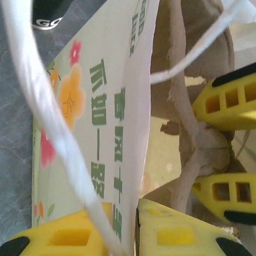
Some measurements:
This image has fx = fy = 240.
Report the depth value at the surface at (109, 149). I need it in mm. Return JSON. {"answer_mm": 104}
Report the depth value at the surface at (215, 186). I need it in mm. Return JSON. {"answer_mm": 137}
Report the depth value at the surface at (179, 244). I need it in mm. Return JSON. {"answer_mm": 72}
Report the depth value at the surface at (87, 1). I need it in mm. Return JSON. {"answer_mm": 398}
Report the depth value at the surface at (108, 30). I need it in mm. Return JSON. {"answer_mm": 125}
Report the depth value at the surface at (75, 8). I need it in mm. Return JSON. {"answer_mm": 384}
